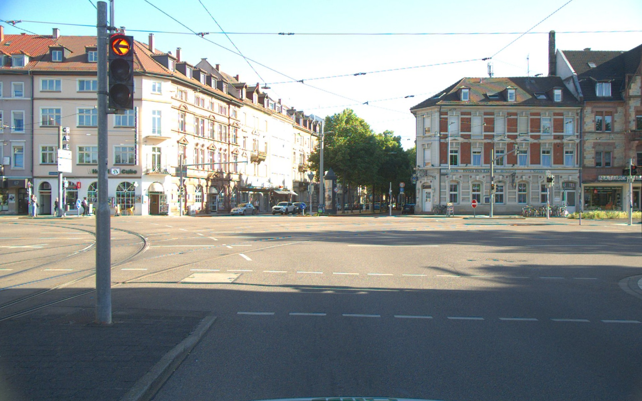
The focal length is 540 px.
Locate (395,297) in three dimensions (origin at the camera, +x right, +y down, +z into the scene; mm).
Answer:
(1064, 1469, 8282)

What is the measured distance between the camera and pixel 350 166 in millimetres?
70163

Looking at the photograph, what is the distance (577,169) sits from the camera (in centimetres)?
5806

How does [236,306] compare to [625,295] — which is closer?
[236,306]

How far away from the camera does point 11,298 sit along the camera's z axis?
7721 mm

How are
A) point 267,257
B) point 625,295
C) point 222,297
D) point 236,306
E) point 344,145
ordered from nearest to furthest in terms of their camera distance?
point 236,306, point 222,297, point 625,295, point 267,257, point 344,145

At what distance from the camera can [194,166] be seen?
63859 mm

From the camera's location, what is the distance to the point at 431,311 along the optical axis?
7309 mm

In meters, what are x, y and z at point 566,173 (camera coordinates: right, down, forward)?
(25.83, -2.40, 58.09)

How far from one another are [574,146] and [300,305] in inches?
2281

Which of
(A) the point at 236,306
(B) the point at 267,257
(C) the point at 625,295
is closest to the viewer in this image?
(A) the point at 236,306

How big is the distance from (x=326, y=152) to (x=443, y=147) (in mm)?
17091

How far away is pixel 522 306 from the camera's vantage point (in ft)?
25.4

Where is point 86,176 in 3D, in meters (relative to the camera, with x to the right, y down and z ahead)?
(-25.33, -2.13, 57.09)

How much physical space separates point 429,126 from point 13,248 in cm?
4896

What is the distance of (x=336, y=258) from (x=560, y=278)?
5.05 m

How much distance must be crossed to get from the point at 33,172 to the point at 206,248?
4997 centimetres

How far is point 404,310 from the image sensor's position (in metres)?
7.35

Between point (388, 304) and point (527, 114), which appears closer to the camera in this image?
point (388, 304)

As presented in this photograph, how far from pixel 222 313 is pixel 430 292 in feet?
11.6

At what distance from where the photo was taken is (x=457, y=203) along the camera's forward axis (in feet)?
190

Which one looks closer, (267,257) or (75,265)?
(75,265)

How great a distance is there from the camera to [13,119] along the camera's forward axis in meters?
56.9
